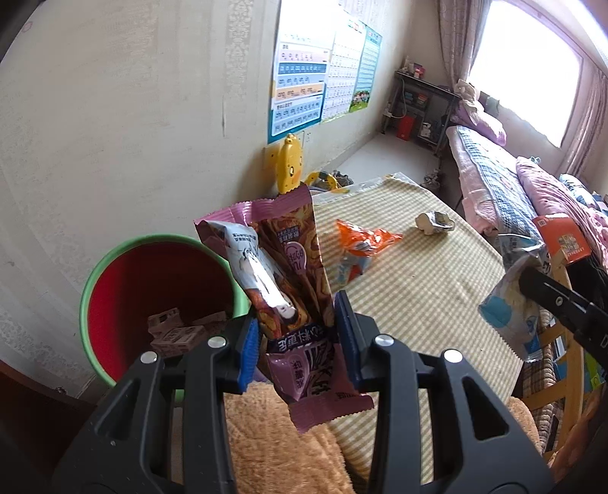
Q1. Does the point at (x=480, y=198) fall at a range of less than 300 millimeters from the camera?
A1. Nope

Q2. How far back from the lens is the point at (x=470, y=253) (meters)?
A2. 0.411 meters

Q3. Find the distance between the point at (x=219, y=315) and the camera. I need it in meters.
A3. 0.391 meters

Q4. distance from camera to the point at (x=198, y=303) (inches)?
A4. 15.5 inches

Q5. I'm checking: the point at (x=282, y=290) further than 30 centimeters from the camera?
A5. Nope

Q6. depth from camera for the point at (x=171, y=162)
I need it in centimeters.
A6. 44.6 centimeters

